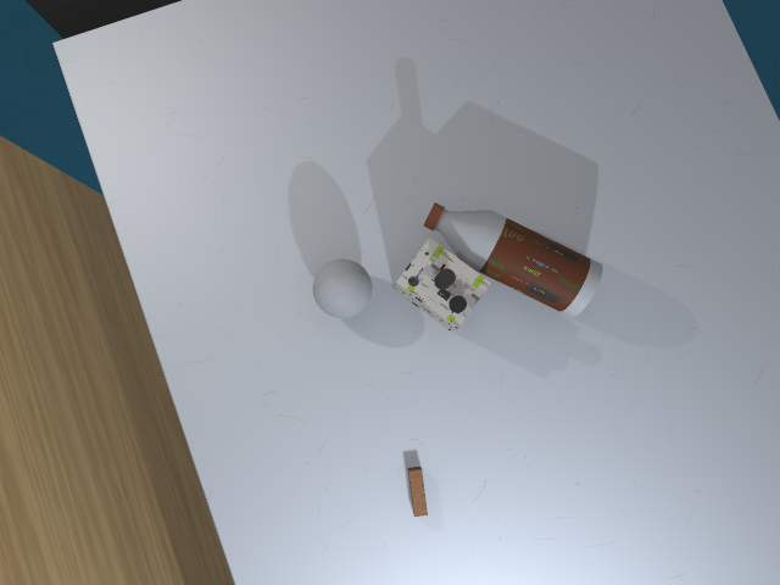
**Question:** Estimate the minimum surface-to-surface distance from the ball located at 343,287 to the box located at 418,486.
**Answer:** about 18 cm

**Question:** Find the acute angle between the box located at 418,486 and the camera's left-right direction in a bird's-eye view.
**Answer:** about 83°

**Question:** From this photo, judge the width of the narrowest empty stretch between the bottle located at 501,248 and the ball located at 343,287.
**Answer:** about 8 cm

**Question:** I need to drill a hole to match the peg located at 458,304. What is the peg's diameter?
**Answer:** about 2 cm

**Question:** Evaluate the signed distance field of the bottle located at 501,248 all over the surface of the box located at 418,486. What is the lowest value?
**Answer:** about 23 cm

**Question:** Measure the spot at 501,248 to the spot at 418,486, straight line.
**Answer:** about 28 cm

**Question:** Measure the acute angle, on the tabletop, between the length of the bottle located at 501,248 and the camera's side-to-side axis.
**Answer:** about 26°

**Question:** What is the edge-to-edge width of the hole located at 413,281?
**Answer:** about 1 cm

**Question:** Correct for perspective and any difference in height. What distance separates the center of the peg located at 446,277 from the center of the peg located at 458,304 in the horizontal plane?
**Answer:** about 3 cm

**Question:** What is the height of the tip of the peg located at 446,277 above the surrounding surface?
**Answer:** about 3 cm

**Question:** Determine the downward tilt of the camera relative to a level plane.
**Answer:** about 83°

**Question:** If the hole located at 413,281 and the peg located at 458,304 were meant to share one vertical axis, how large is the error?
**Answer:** about 5 cm

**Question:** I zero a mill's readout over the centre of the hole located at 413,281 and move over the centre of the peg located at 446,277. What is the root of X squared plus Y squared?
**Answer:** about 3 cm

